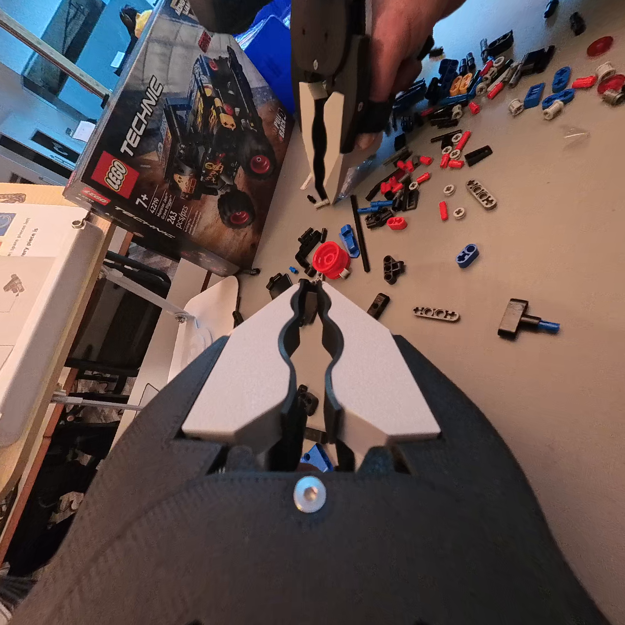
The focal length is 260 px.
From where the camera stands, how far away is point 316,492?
0.05 meters

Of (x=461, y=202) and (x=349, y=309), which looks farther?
(x=461, y=202)

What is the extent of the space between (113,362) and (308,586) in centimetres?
149.3

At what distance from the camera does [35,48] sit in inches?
165.64

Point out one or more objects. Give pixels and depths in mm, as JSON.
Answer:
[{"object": "long black axle", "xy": [359, 233], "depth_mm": 249}, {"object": "lego box", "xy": [175, 162], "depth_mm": 280}, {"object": "red wheel", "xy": [326, 260], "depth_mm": 253}]

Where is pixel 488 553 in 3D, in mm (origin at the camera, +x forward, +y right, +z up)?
(42, 28, -39)

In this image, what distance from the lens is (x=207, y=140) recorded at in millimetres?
305

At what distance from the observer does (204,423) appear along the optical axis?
0.07 metres

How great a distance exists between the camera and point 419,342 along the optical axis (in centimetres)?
18.6

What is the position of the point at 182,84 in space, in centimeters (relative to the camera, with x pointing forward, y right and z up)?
(28.0, -13.9, 24.4)

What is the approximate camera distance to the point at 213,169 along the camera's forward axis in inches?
12.35

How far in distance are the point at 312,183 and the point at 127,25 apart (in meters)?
5.25

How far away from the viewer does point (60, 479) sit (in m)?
1.31

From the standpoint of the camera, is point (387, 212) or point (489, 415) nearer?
point (489, 415)

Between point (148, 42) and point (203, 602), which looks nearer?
point (203, 602)

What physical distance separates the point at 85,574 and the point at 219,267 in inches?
13.95

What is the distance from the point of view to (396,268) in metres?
0.21

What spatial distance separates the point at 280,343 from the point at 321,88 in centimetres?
24.8
